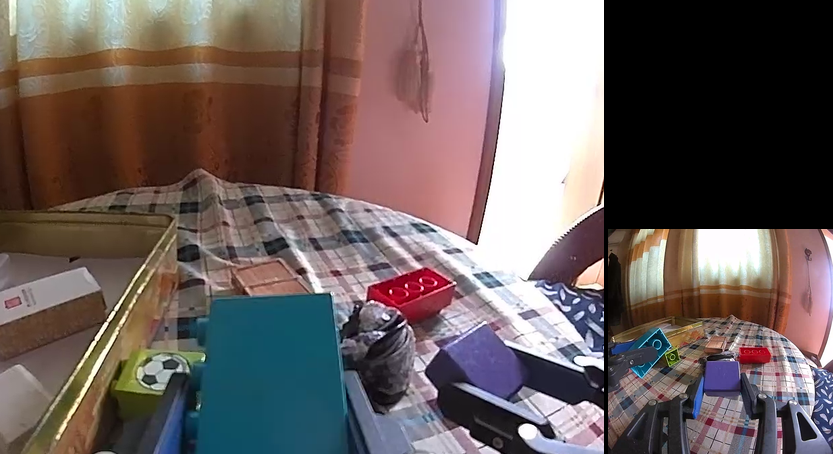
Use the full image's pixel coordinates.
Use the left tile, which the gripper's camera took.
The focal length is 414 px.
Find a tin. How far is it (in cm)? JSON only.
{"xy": [99, 377], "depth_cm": 16.8}
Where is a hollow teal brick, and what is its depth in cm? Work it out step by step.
Pixel: (271, 398)
Endpoints: (189, 410), (348, 406)
Size in pixels = √((348 − 189)² + (410 − 406)²) = 159 px
Real size ≈ 4.2 cm
Depth = focal length × real size ÷ size in pixels = 414 × 4.2 ÷ 159 = 10.9 cm
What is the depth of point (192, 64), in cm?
62.6
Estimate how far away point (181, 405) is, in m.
0.103
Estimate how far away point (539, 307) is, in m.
0.276
